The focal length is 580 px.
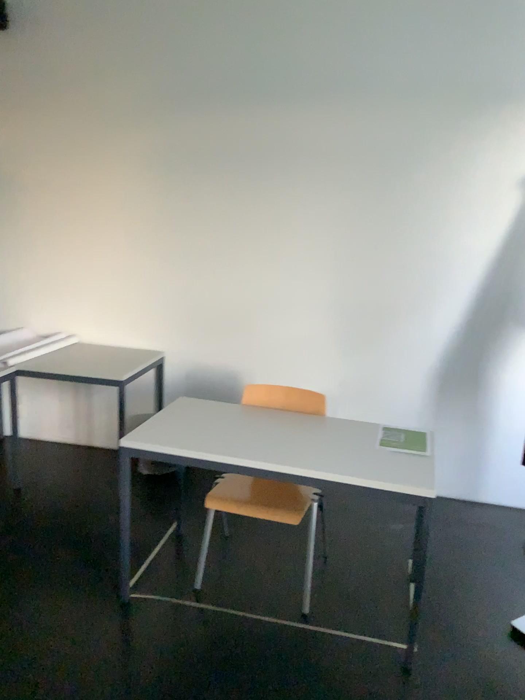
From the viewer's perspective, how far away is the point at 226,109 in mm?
3322

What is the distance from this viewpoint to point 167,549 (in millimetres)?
2811

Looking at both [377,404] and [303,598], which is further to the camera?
[377,404]

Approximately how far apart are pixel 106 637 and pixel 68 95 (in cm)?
298

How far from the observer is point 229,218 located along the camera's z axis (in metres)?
3.45

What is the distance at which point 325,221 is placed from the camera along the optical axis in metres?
3.34

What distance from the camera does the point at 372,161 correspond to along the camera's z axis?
321cm

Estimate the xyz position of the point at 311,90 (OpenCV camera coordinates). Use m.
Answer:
(0.28, -1.39, 3.20)

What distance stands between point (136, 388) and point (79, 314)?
2.06ft

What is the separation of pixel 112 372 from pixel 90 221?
1003 millimetres

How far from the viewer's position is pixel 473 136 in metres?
3.08

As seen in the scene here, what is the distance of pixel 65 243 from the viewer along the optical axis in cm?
372

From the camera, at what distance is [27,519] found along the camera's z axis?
9.91 ft

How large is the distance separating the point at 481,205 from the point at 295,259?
1.06m

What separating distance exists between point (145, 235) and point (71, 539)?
5.89 feet

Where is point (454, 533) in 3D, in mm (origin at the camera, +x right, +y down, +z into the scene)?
(1031, 1022, 3113)

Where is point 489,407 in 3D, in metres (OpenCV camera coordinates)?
(1.30, 0.37, 3.32)

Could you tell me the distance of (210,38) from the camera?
3270mm

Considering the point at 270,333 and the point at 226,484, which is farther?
the point at 270,333

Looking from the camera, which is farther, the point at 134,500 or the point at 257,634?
the point at 134,500

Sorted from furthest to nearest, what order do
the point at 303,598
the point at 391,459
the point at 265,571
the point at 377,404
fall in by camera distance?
the point at 377,404 → the point at 265,571 → the point at 303,598 → the point at 391,459

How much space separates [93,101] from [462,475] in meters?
3.15

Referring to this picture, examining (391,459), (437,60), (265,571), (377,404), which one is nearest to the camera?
(391,459)
